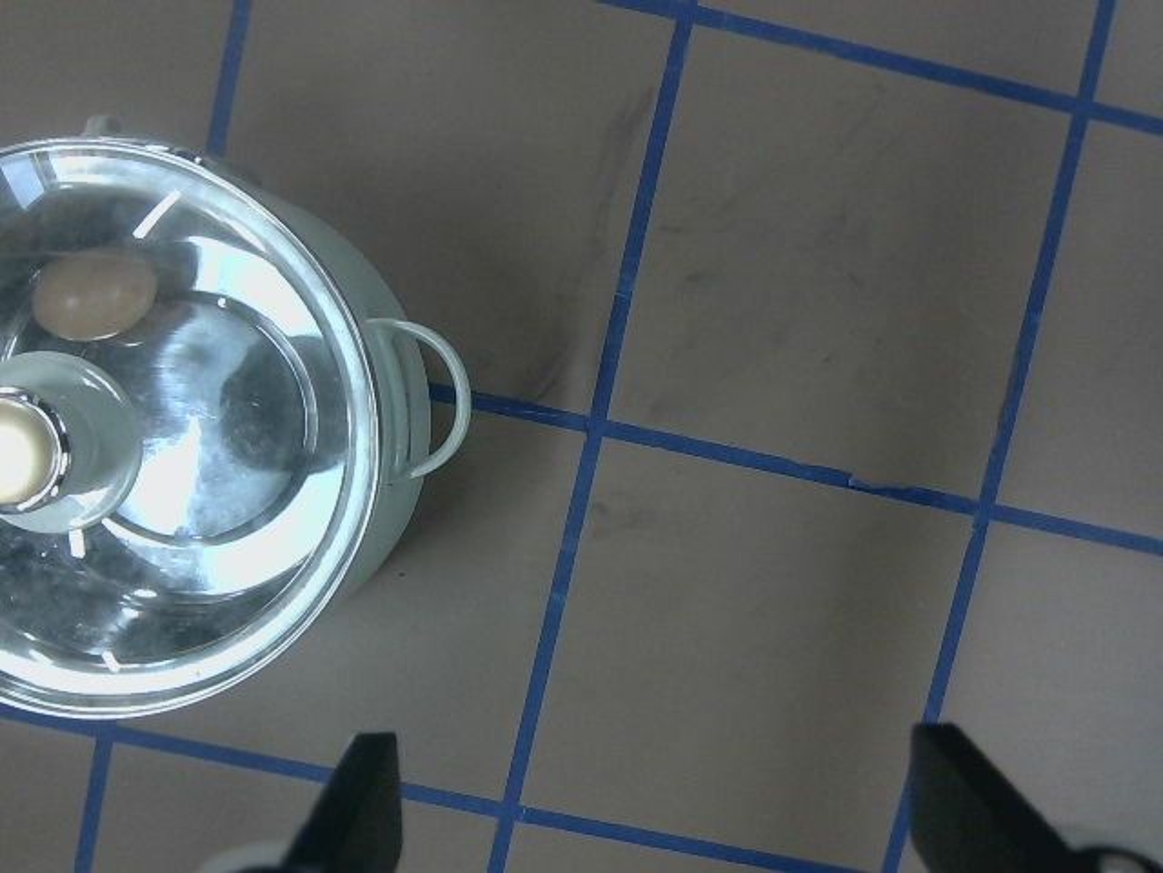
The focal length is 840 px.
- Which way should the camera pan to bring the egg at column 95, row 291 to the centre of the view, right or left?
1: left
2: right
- 1
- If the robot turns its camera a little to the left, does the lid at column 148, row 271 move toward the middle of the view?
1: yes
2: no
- 1
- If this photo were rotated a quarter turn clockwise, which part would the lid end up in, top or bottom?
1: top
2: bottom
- 1
